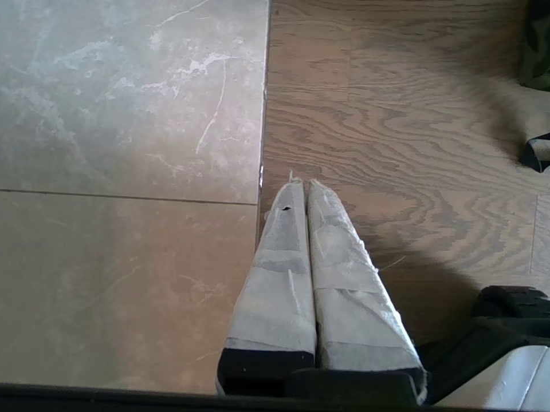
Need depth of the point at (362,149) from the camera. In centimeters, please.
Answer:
That's 59.5 centimeters.
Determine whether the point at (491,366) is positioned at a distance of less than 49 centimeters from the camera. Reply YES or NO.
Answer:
YES.
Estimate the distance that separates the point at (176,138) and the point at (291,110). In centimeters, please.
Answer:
19.1 centimeters
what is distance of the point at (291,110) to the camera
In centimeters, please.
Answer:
That's 59.4 centimeters.
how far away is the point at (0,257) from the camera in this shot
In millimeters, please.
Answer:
I'd say 612 millimeters.
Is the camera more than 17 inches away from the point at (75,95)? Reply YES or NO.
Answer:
YES.
